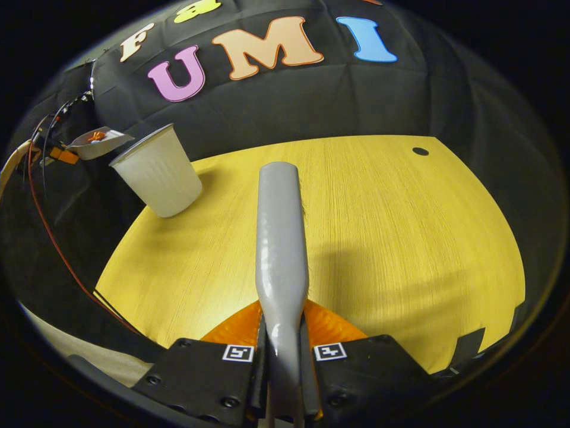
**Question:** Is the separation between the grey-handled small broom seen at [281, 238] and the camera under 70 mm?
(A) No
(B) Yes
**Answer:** A

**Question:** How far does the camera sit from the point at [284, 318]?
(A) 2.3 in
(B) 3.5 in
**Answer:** B

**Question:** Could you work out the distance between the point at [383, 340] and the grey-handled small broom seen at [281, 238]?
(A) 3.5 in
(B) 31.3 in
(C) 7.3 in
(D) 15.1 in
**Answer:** A

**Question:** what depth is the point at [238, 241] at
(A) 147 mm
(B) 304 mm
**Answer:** B

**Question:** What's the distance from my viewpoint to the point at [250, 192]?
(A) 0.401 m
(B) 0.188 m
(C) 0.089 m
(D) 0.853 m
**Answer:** A

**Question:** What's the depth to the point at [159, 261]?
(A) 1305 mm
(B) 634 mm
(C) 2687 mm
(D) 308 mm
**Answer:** D

